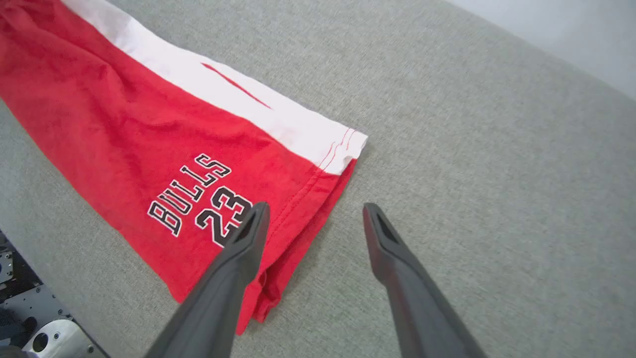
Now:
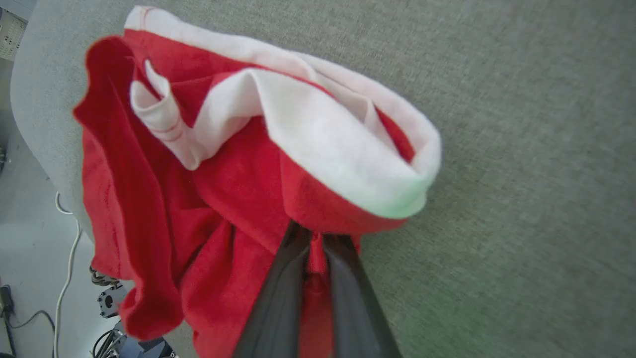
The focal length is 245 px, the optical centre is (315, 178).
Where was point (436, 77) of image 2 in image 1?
[284, 79]
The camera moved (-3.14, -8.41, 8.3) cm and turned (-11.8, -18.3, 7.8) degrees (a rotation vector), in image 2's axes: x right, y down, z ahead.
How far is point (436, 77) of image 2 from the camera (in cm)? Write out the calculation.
Match in image 1: (284, 79)
Lens distortion: small
With the camera's turn undone = (284, 79) rotated by (11.8, 18.3, -7.8) degrees = (345, 14)
Parallax in x = 345 - 436 = -91 px
Pixels from centre = 345 - 315 = 30 px
Depth = (focal length * move right - pixels from centre * move ahead) / parallax = (245 * (-3.14) - 30 * 8.3) / (-91) = (-769.3 - 249) / (-91) = -1018.3 / (-91) = 11.2 cm
